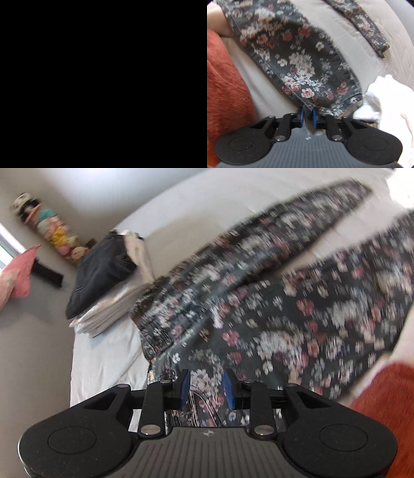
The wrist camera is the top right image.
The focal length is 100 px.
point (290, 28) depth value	17cm
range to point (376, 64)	25cm
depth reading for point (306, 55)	19cm
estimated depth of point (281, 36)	17cm
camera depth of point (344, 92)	20cm
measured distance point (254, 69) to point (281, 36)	9cm
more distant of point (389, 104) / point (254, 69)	Point (254, 69)
